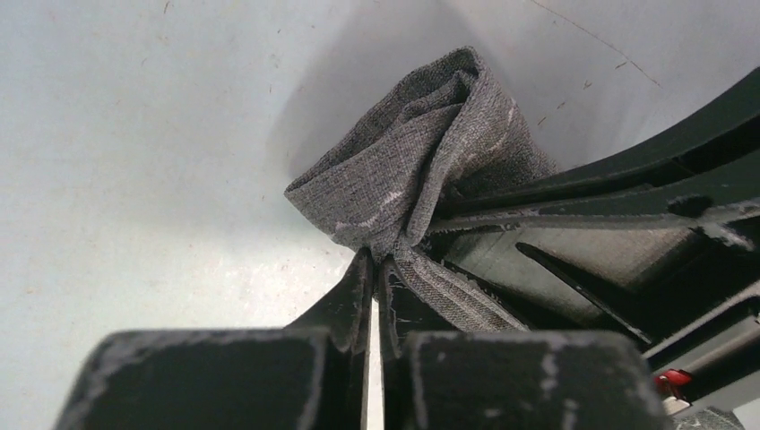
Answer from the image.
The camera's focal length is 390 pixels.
What's the distance to the cloth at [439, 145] from the camera position?
(A) 0.181 m
(B) 0.121 m
B
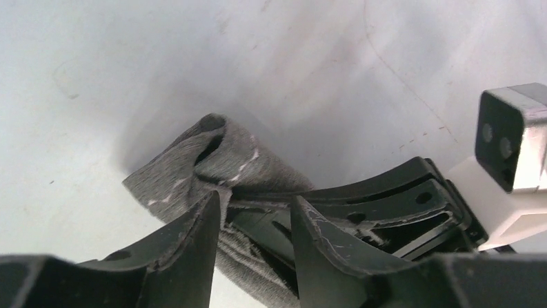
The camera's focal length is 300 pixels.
What's the distance to the grey woven cloth napkin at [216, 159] from the camera position?
(A) 0.163 m
(B) 0.074 m
(C) 0.356 m
(D) 0.034 m
A
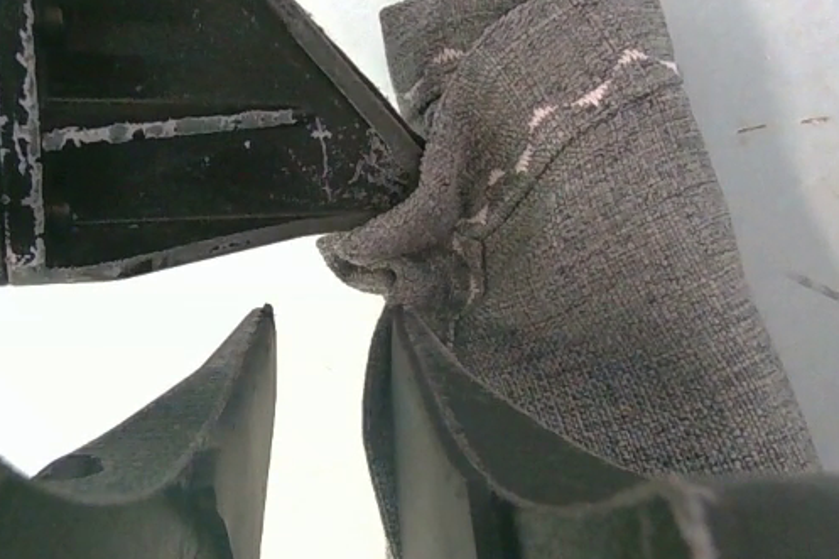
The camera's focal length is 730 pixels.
What's the distance to the cloth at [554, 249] from the camera position?
(A) 0.462 m
(B) 0.249 m
(C) 0.135 m
C
